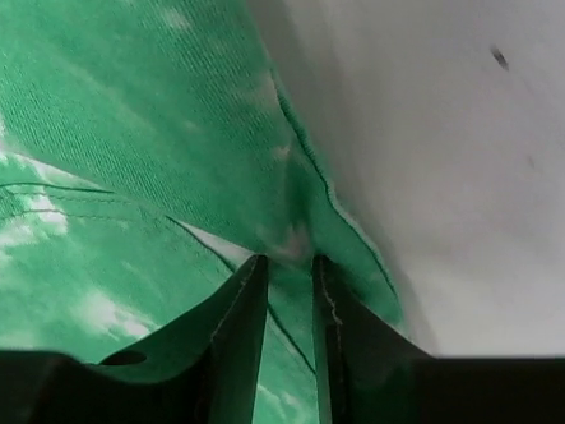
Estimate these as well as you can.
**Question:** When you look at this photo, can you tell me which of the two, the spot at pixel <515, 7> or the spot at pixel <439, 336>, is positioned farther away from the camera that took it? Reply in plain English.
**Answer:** Between the spot at pixel <515, 7> and the spot at pixel <439, 336>, the greater distance from the camera belongs to the spot at pixel <439, 336>.

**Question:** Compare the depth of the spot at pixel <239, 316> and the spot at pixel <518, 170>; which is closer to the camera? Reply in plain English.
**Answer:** Of the spot at pixel <239, 316> and the spot at pixel <518, 170>, the shallower in depth is the spot at pixel <239, 316>.

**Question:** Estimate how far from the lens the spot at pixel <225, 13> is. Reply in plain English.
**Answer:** Judging by eye, the spot at pixel <225, 13> is 108mm from the camera.

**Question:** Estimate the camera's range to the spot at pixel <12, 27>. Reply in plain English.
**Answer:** The spot at pixel <12, 27> lies at roughly 118mm from the camera.

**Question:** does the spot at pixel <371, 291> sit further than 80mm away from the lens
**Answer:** yes

